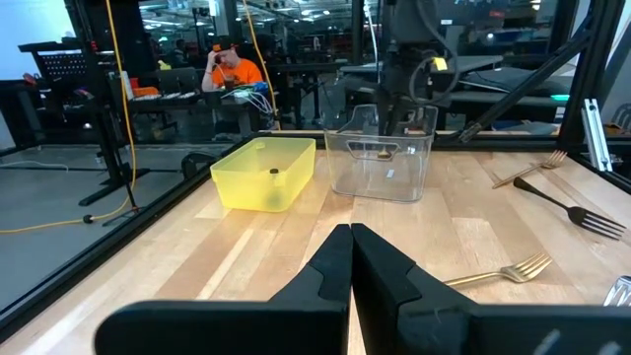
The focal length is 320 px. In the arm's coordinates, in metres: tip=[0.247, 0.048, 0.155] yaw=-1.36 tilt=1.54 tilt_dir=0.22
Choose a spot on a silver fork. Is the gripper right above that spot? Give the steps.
Silver fork: pixel (614, 295)
Going straight down, the gripper lands: below the image
Offset right in the image ~ 0.246 m
Offset up in the image ~ 0.129 m
Image right, in the arm's axes = (cos(yaw), sin(yaw)) = (cos(-1.36), sin(-1.36)) = (0.209, -0.978)
Image up, in the arm's axes = (-sin(yaw), cos(yaw)) = (0.978, 0.209)
Move = offset right * image right + offset up * image up = 0.246 * (0.209, -0.978) + 0.129 * (0.978, 0.209) = (0.178, -0.214) m
New position = tip + move = (0.247, 0.048) + (0.178, -0.214) = (0.425, -0.166) m
Length of the move = sqrt(0.178**2 + (-0.214)**2) = 0.278 m
Lined up (within 0.02 m)? 0.278 >= 0.02, so no
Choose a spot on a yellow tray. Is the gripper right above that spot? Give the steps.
Yellow tray: pixel (261, 176)
Going straight down, the gripper lands: below the image
Offset right in the image ~ -0.099 m
Offset up in the image ~ 0.342 m
Image right, in the arm's axes = (cos(yaw), sin(yaw)) = (cos(-1.36), sin(-1.36)) = (0.209, -0.978)
Image up, in the arm's axes = (-sin(yaw), cos(yaw)) = (0.978, 0.209)
Move = offset right * image right + offset up * image up = -0.099 * (0.209, -0.978) + 0.342 * (0.978, 0.209) = (0.314, 0.168) m
New position = tip + move = (0.247, 0.048) + (0.314, 0.168) = (0.561, 0.216) m
Length of the move = sqrt(0.314**2 + 0.168**2) = 0.356 m
Lined up (within 0.02 m)? 0.356 >= 0.02, so no
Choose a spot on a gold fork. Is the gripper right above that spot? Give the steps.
Gold fork: pixel (520, 272)
Going straight down, the gripper lands: below the image
Offset right in the image ~ 0.198 m
Offset up in the image ~ 0.183 m
Image right, in the arm's axes = (cos(yaw), sin(yaw)) = (cos(-1.36), sin(-1.36)) = (0.209, -0.978)
Image up, in the arm's axes = (-sin(yaw), cos(yaw)) = (0.978, 0.209)
Move = offset right * image right + offset up * image up = 0.198 * (0.209, -0.978) + 0.183 * (0.978, 0.209) = (0.220, -0.155) m
New position = tip + move = (0.247, 0.048) + (0.220, -0.155) = (0.467, -0.107) m
Length of the move = sqrt(0.220**2 + (-0.155)**2) = 0.269 m
Lined up (within 0.02 m)? 0.269 >= 0.02, so no
